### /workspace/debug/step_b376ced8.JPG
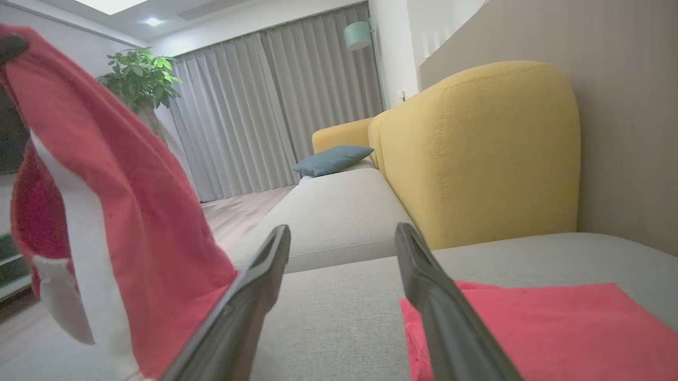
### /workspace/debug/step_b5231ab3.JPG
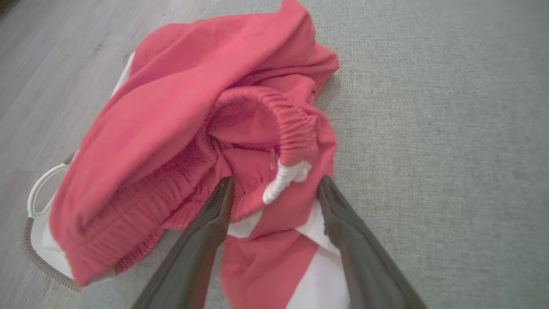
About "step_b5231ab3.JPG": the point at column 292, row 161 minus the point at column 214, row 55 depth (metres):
-0.049
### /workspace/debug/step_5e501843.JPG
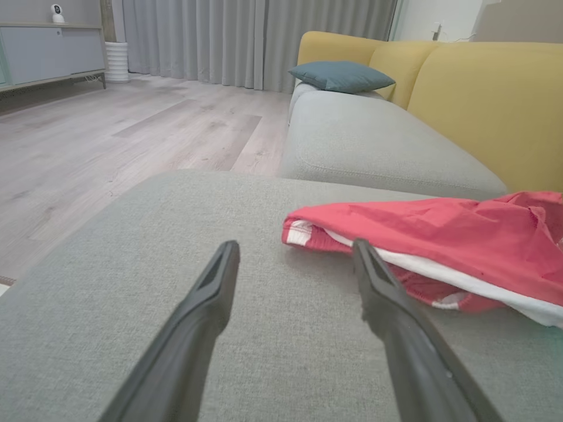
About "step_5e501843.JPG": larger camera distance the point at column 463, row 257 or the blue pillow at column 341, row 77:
blue pillow at column 341, row 77
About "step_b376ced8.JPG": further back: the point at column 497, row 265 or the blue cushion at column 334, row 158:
blue cushion at column 334, row 158
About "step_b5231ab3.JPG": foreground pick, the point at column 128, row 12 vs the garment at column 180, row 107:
garment at column 180, row 107
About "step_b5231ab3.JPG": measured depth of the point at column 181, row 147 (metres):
0.092
